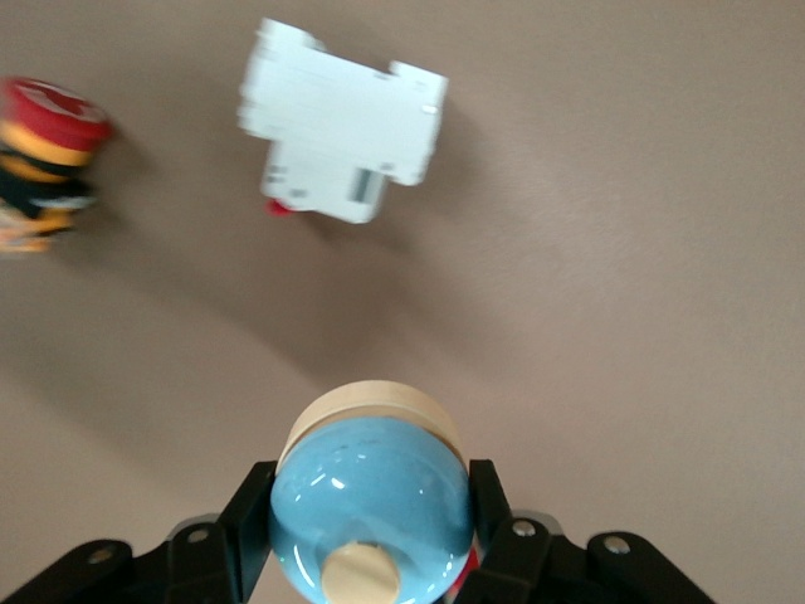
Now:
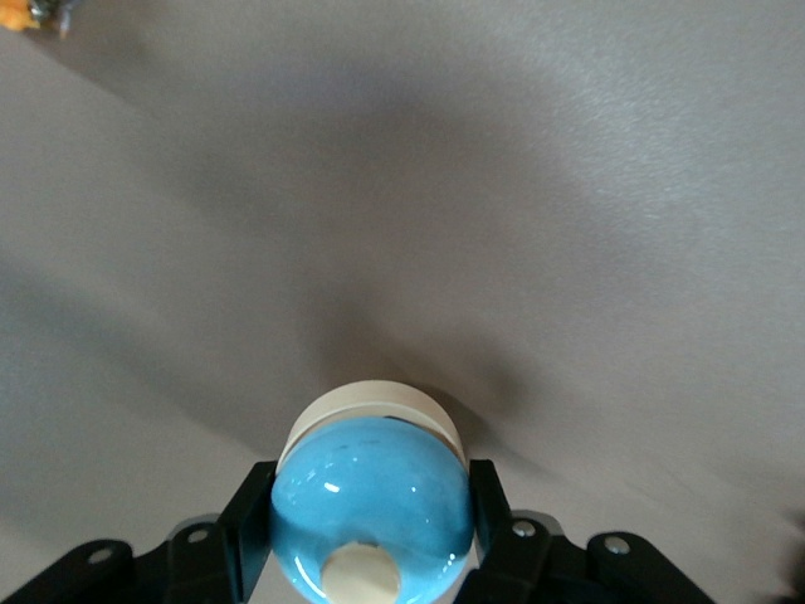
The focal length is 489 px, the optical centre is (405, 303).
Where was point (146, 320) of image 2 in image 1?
[87, 397]
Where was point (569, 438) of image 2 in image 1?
hidden
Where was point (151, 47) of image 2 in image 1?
[111, 263]
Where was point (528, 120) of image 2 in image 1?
[300, 328]
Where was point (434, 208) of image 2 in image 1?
[253, 361]
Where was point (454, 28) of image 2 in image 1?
[266, 282]
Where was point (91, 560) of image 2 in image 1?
on the gripper
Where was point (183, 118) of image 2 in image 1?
[124, 298]
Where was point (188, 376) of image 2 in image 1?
[107, 431]
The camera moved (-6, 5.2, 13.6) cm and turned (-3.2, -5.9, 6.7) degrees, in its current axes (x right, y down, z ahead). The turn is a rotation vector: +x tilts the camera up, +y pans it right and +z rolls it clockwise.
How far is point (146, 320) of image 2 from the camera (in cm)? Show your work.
Same point in image 1: (87, 397)
Lens distortion: small
With the camera's turn undone = (87, 397) rotated by (3.2, 5.9, -6.7) degrees = (168, 396)
Disparity in y = 396 - 320 = 76 px
Pixels from centre = 396 - 303 = 93 px
Depth = (focal length * move down - pixels from centre * move ahead) / disparity = (489 * 5.2 - 93 * 13.6) / 76 = (2542.8 - 1264.8) / 76 = 1278 / 76 = 16.8 cm
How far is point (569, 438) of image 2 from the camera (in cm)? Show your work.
Same point in image 1: hidden, so can't triangulate
Depth: about 15.8 cm
